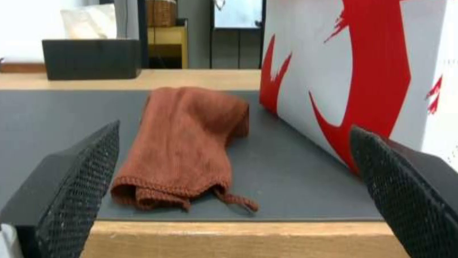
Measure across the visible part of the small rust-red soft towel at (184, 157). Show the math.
Actual size ~ 11.8 cm
Edge pixels: (184, 209), (186, 86)
Size in pixels = sqrt((186 - 184)**2 + (209 - 86)**2) = 123 px
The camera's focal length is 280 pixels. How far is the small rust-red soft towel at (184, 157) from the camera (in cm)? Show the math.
Distance = focal length * actual size / size in pixels = 280 * 11.8 / 123 = 26.9 cm
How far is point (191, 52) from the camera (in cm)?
292.2
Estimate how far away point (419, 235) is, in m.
0.084
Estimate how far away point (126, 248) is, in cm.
21.6
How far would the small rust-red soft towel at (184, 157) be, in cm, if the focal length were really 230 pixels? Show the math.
Distance = focal length * actual size / size in pixels = 230 * 11.8 / 123 = 22.1 cm
